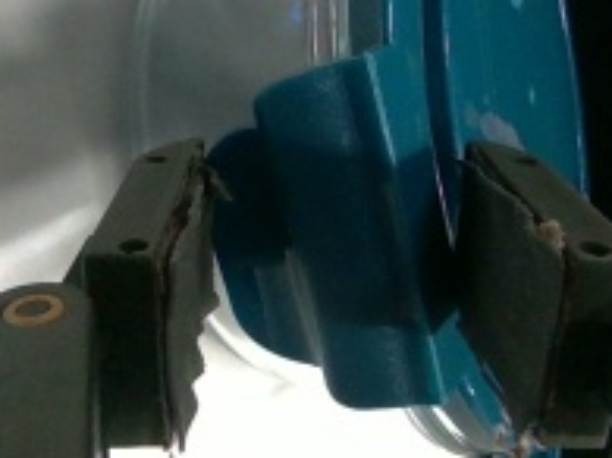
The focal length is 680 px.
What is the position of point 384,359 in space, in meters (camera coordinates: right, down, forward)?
(0.010, 0.017, 0.092)

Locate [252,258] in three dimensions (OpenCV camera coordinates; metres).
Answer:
(-0.008, 0.004, 0.102)

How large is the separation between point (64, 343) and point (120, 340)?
0.01m

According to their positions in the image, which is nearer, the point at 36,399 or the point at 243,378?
the point at 36,399

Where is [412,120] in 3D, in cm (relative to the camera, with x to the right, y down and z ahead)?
(1.4, -1.4, 8.9)

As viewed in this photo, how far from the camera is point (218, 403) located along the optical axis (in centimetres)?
16.2

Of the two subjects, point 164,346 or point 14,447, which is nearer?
point 14,447

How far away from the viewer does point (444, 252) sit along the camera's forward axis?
97 mm

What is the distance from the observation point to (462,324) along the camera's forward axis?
0.321 feet

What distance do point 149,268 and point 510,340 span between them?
44 millimetres

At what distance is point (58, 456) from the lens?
0.05m

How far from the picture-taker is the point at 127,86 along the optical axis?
0.13 m

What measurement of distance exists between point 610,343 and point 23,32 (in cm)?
10.5

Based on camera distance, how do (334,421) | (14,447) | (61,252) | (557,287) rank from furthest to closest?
(334,421) → (61,252) → (557,287) → (14,447)

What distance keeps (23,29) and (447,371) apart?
9.2 cm

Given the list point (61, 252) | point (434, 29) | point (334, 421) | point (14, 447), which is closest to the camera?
point (14, 447)

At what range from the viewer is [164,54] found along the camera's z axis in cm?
14.0

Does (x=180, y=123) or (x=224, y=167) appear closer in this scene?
(x=224, y=167)

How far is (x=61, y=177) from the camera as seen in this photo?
0.408 feet

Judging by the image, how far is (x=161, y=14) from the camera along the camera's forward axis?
14.1 cm

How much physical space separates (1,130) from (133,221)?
0.163ft

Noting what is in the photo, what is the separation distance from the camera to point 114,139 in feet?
0.45

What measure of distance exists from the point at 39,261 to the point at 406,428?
16.9 centimetres
